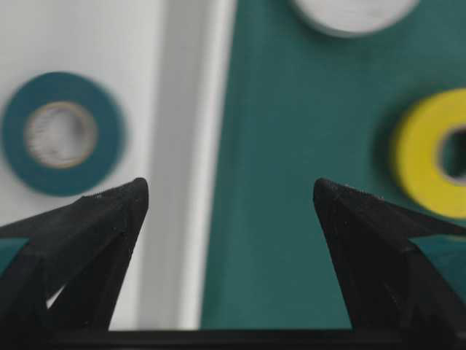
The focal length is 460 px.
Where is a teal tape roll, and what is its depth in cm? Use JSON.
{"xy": [55, 98], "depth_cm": 26.0}
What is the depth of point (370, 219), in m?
0.118
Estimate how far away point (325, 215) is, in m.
0.153
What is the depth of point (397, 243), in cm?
10.2
